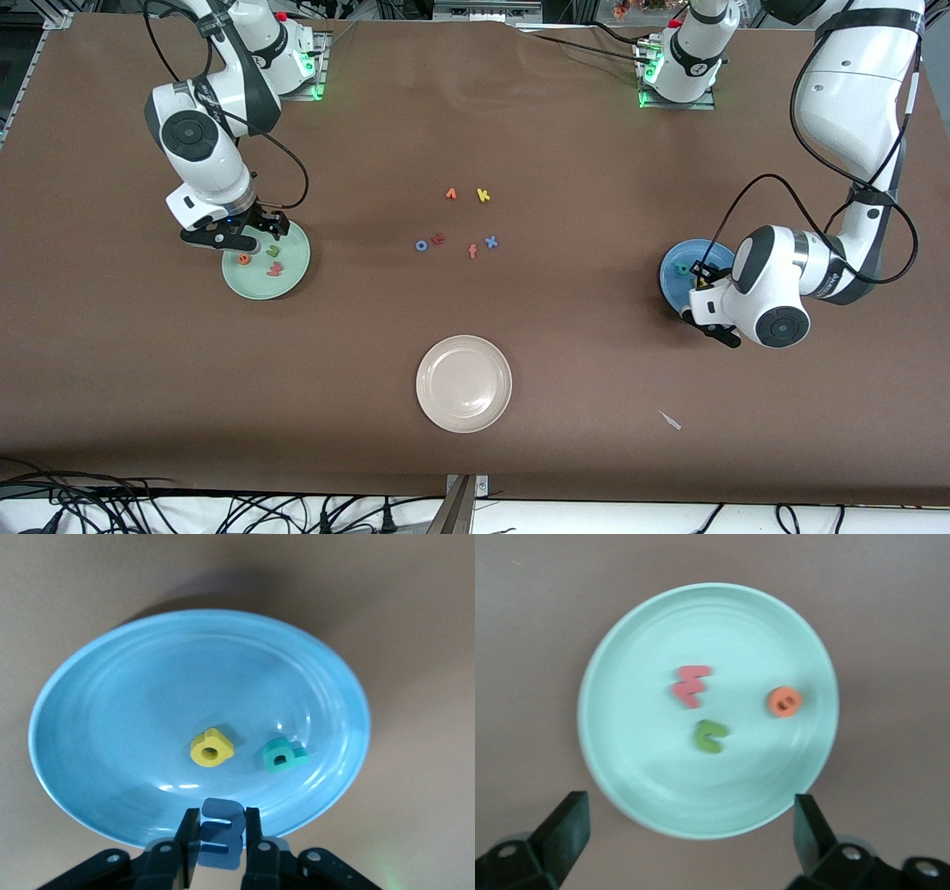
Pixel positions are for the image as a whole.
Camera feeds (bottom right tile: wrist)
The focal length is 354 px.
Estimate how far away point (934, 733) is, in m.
0.331
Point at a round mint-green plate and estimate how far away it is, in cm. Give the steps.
Position in the image: (633, 764)
Edges: (578, 711), (838, 711)
Apparent span = 838 - 578 = 260 px
Real span ≈ 20.1 cm
Distance = focal length × real span / apparent span = 354 × 20.1 / 260 = 27.4 cm
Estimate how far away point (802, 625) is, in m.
0.273
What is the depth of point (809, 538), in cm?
29.4
